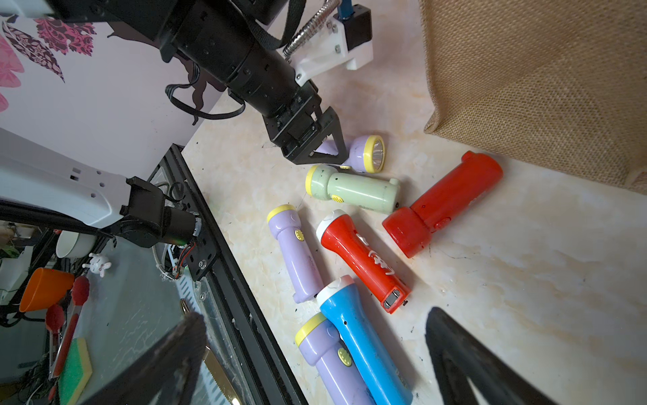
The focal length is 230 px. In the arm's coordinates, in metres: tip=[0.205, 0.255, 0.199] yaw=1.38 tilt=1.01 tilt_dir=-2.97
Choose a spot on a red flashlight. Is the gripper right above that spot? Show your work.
Red flashlight: at (338, 235)
Going straight down, the gripper lands at: (400, 318)
Gap right in the image ≈ -0.050 m
Gap up in the image ≈ 0.080 m
Image right, in the arm's axes = (cos(yaw), sin(yaw)) = (cos(1.38), sin(1.38)) = (0.190, 0.982)
Image up, in the arm's axes = (-sin(yaw), cos(yaw)) = (-0.982, 0.190)
Move = gap right × image right + gap up × image up = -0.050 × (0.190, 0.982) + 0.080 × (-0.982, 0.190) = (-0.088, -0.034) m
Target = tip + move = (0.205, 0.255) + (-0.088, -0.034) = (0.117, 0.221) m
Length of the move = √((-0.088)² + (-0.034)²) = 0.094 m
Lined up (within 0.02 m)? 0.094 ≥ 0.02, so no
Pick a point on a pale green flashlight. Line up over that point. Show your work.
Pale green flashlight: at (369, 193)
Going straight down, the gripper lands at: (400, 318)
Gap right in the image ≈ -0.011 m
Gap up in the image ≈ 0.123 m
Image right, in the arm's axes = (cos(yaw), sin(yaw)) = (cos(1.38), sin(1.38)) = (0.190, 0.982)
Image up, in the arm's axes = (-sin(yaw), cos(yaw)) = (-0.982, 0.190)
Move = gap right × image right + gap up × image up = -0.011 × (0.190, 0.982) + 0.123 × (-0.982, 0.190) = (-0.123, 0.013) m
Target = tip + move = (0.205, 0.255) + (-0.123, 0.013) = (0.082, 0.268) m
Length of the move = √((-0.123)² + 0.013²) = 0.124 m
Lined up before moving (within 0.02 m)? 0.124 ≥ 0.02, so no
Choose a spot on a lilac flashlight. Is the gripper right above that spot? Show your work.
Lilac flashlight: at (284, 221)
Going straight down, the gripper lands at: (400, 318)
Gap right in the image ≈ -0.130 m
Gap up in the image ≈ 0.108 m
Image right, in the arm's axes = (cos(yaw), sin(yaw)) = (cos(1.38), sin(1.38)) = (0.190, 0.982)
Image up, in the arm's axes = (-sin(yaw), cos(yaw)) = (-0.982, 0.190)
Move = gap right × image right + gap up × image up = -0.130 × (0.190, 0.982) + 0.108 × (-0.982, 0.190) = (-0.131, -0.107) m
Target = tip + move = (0.205, 0.255) + (-0.131, -0.107) = (0.074, 0.148) m
Length of the move = √((-0.131)² + (-0.107)²) = 0.169 m
Lined up (within 0.02 m)? 0.169 ≥ 0.02, so no
